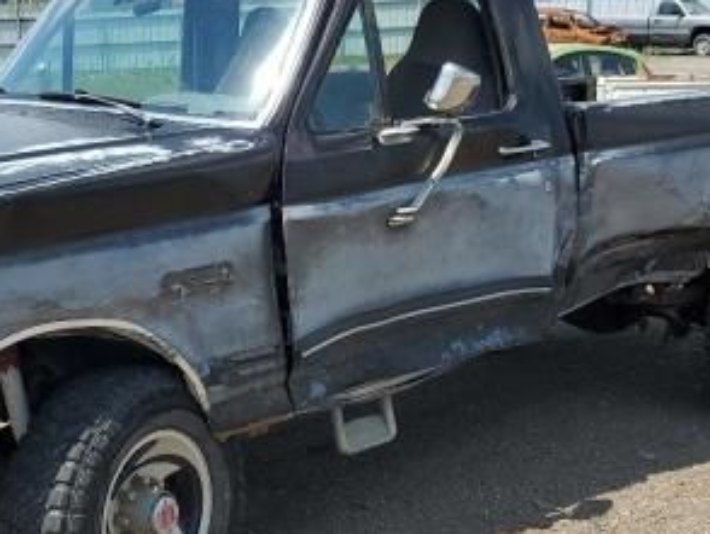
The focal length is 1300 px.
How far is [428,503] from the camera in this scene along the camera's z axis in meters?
5.05

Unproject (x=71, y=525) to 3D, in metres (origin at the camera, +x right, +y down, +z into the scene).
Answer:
(-0.77, 0.71, 3.49)

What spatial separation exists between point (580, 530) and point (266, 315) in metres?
1.58

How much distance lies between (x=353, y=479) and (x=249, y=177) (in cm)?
177

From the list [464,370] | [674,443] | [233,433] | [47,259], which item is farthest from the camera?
[464,370]

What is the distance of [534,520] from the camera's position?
4.93m

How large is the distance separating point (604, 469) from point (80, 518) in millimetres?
2655

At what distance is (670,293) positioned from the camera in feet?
20.0

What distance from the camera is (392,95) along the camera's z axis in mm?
4558

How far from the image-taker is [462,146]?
182 inches

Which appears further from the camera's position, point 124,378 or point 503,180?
point 503,180

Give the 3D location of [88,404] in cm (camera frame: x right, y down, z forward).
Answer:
(-75, 39, 360)

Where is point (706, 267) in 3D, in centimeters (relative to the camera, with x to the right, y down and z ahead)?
(152, 0, 588)

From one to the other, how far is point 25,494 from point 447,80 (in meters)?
1.88

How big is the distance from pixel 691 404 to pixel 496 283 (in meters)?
1.92

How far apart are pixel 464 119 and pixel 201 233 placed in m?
1.26

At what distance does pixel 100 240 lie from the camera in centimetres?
358

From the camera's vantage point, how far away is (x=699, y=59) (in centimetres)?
3832

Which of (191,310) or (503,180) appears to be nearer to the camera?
(191,310)

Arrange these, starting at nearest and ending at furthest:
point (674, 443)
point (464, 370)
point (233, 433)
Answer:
point (233, 433) → point (674, 443) → point (464, 370)

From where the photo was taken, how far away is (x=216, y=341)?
3910 mm

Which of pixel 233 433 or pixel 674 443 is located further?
pixel 674 443

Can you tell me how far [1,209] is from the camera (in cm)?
333
